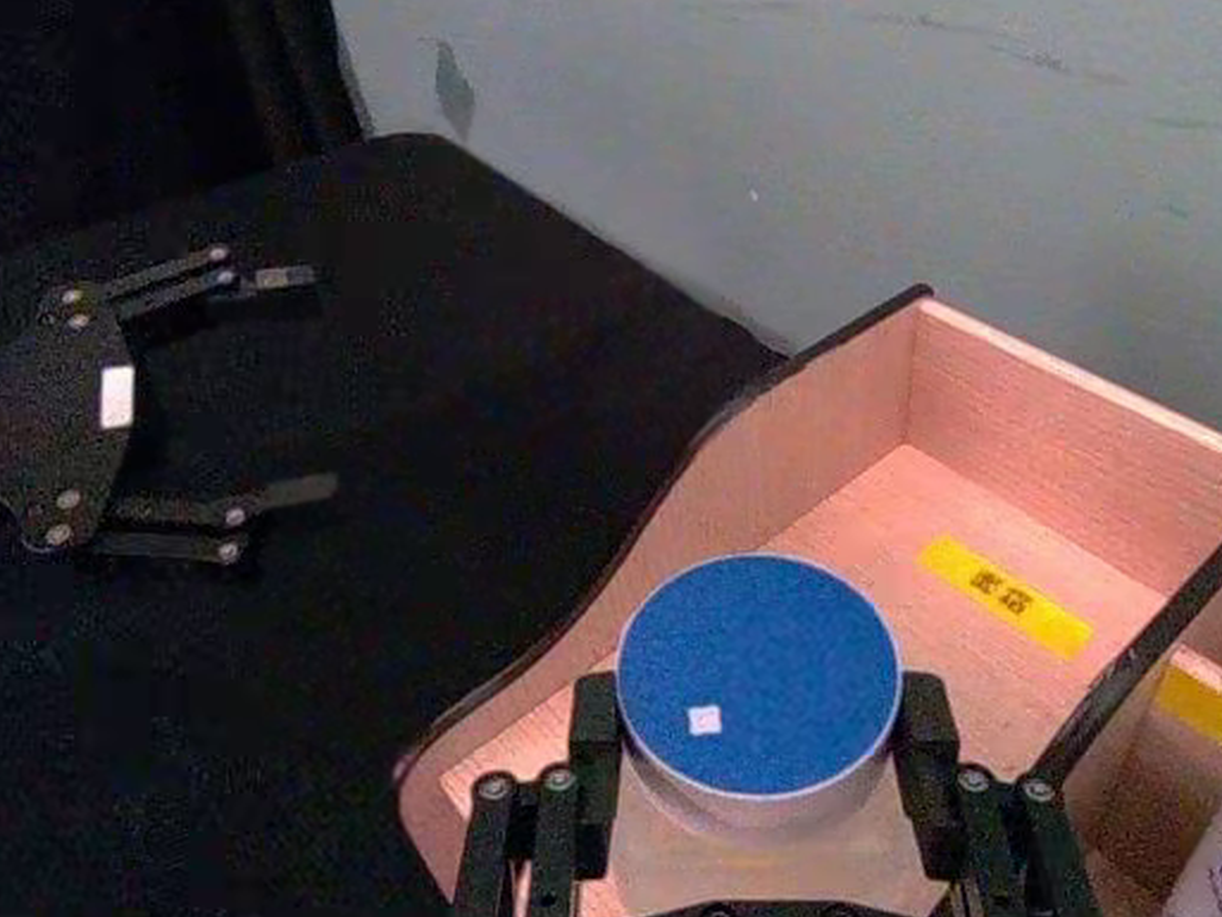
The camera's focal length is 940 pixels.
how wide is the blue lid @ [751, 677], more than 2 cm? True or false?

true

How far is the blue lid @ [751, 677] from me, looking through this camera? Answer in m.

0.146 m

